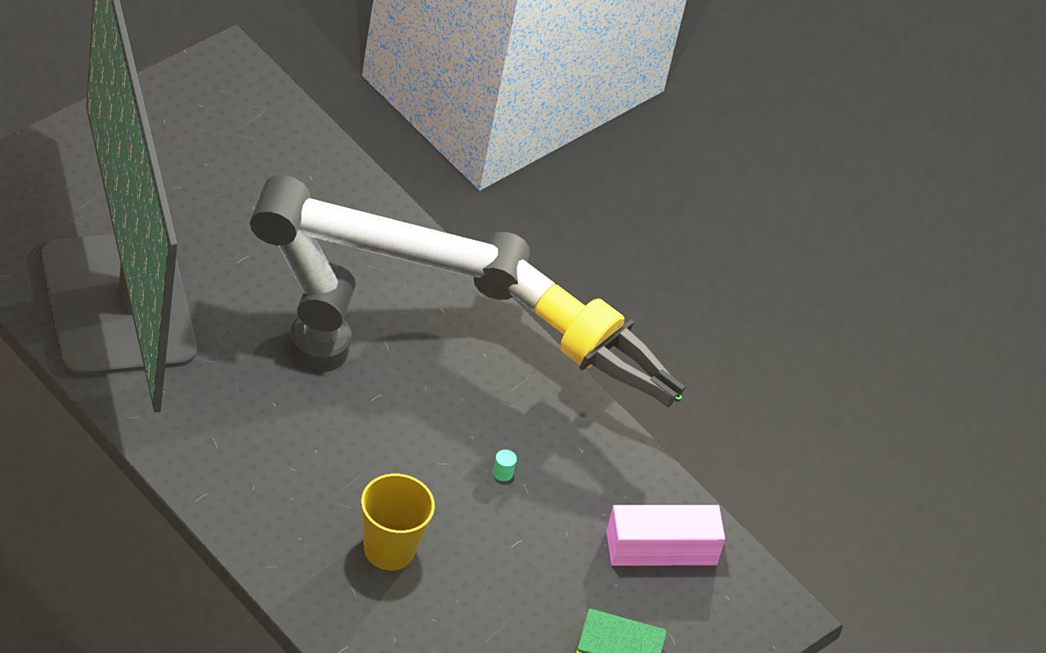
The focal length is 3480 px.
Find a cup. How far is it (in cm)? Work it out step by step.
Position in the image: (395, 519)
Edges: (396, 473), (401, 567)
Size in pixels = √((401 - 396)² + (567 - 473)²) = 94 px
Actual size ≈ 11.4 cm
Distance = focal length · actual size / size in pixels = 3480 · 11.4 / 94 = 422.0 cm
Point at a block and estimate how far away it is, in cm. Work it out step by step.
Position in the image: (665, 535)
Edges: (607, 535), (723, 535)
Size in pixels = 723 - 607 = 116 px
Actual size ≈ 14.1 cm
Distance = focal length · actual size / size in pixels = 3480 · 14.1 / 116 = 423.0 cm
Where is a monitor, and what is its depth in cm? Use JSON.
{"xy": [134, 261], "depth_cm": 421.4}
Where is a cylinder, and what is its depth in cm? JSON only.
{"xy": [504, 465], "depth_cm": 429.0}
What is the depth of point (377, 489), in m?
4.179
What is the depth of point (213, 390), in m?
4.341
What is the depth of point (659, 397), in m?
4.311
